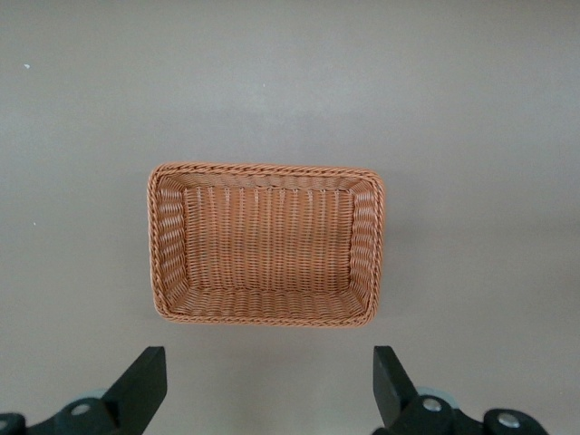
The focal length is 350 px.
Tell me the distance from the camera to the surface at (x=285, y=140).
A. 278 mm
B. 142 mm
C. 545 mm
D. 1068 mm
C. 545 mm
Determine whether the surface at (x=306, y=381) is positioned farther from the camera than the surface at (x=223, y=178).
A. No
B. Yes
B. Yes
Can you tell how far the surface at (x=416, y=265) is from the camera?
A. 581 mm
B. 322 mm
A. 581 mm
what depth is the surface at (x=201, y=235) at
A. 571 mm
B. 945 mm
A. 571 mm
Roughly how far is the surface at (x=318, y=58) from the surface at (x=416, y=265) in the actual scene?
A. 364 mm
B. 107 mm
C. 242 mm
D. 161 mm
A. 364 mm
